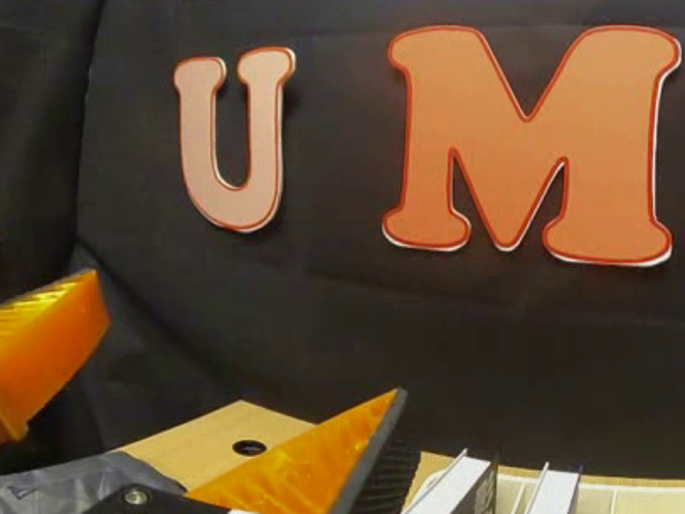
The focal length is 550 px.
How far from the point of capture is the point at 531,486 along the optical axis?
43.2cm

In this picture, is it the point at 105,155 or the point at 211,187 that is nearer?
the point at 211,187

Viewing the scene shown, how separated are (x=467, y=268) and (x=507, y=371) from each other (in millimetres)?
171

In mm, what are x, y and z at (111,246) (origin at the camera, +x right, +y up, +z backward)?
(-512, 1, -1111)

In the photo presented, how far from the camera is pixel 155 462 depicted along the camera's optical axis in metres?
0.76

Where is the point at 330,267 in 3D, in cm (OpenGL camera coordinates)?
(-1.8, -1.7, -80.0)

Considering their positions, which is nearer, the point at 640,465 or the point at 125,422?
the point at 640,465

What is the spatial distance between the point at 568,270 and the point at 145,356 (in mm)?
899

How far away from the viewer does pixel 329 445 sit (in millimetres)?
132

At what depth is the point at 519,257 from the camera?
2.106 ft

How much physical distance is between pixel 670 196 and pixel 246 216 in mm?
625

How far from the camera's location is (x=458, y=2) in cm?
60.8

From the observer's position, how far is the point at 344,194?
754 mm

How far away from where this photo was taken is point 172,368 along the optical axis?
1.08 metres

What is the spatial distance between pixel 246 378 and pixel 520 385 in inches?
19.97

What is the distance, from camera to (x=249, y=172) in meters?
0.85

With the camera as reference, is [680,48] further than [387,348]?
No

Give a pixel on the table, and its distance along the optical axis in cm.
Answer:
(244, 430), 89.1 cm
